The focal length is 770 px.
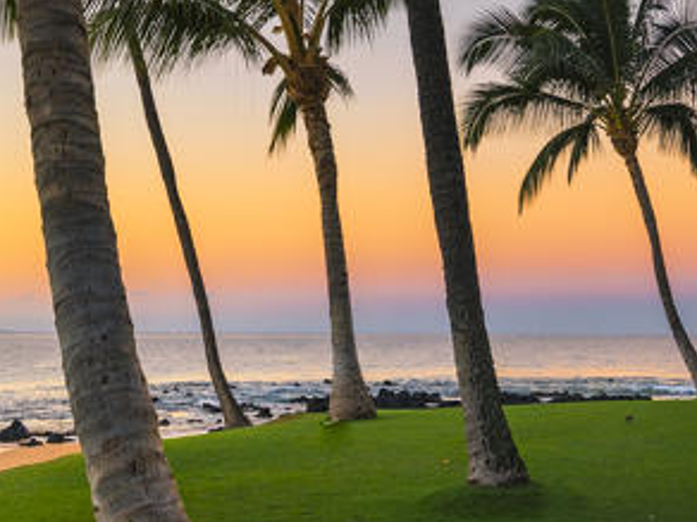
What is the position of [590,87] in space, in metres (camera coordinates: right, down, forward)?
(5.91, -4.22, 18.55)

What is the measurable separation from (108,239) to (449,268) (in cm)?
352

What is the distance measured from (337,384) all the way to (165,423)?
1463cm

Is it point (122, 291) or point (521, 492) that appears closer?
point (122, 291)

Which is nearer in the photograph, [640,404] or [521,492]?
[521,492]

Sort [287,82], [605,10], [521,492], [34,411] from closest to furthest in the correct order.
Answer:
[521,492] → [287,82] → [605,10] → [34,411]

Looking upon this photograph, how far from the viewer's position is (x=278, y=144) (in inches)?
629

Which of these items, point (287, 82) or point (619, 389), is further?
point (619, 389)

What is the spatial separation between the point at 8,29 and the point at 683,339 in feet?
50.4

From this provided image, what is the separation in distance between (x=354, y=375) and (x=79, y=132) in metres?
9.44

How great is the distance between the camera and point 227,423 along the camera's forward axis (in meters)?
16.4

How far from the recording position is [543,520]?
17.2 ft

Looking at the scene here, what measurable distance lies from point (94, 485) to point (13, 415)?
1254 inches

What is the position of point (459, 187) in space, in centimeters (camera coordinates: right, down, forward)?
(89, -58, 611)

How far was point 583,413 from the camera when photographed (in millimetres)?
11541

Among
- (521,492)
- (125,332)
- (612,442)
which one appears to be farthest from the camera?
(612,442)

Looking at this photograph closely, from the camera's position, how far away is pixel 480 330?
601 centimetres

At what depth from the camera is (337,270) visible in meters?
12.1

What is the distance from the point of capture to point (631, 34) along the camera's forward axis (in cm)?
1847

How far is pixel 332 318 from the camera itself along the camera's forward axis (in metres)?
11.9

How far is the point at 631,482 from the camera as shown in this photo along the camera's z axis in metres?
6.37

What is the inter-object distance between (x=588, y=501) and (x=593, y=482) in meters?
0.75

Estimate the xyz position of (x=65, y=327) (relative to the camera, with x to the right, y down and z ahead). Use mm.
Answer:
(-999, 241, 2835)
